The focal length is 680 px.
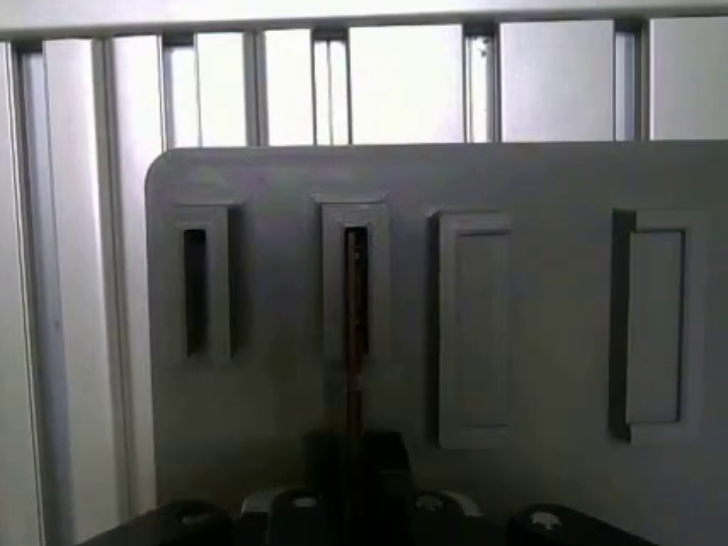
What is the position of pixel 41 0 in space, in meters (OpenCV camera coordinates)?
(-0.083, -0.070, 0.163)

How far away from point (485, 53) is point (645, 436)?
10.4 centimetres

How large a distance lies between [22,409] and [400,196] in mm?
115

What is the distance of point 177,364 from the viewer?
0.556 ft

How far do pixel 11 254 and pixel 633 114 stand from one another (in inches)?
6.64

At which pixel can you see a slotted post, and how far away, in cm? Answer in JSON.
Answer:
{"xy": [376, 279], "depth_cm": 15.9}

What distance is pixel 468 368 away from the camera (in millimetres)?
168

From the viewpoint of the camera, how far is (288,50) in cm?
17.1

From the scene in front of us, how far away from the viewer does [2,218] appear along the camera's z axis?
0.552 ft

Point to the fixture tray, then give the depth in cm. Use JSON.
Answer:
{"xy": [568, 349], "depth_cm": 17.8}

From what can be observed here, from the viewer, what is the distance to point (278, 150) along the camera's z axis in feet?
0.545

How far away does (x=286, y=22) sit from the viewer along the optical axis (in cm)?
17.1

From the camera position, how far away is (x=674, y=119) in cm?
18.1

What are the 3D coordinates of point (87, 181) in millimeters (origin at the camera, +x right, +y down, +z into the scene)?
(-72, -24, 169)

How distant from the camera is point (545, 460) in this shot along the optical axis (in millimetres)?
181
